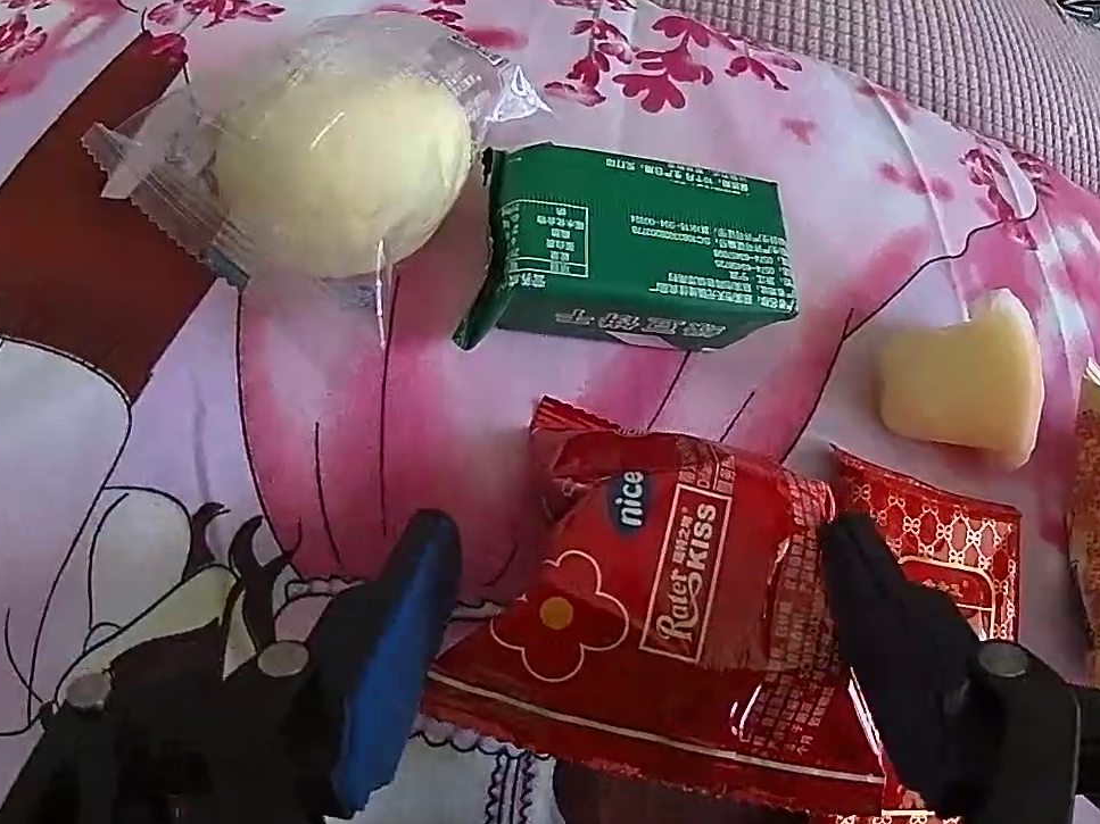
Width of the green packet at <638, 256> please. Measure in inches. Number only.
2
How distant is the puffy red Kiss packet at <684, 619> from the green packet at <638, 256> (inches)? Number only.
3
camera to the wrapped pale bun distance pls
Measure in inches. Number only.
5
How do the green packet at <638, 256> and the puffy red Kiss packet at <684, 619> compare, which is closer to the camera?
puffy red Kiss packet
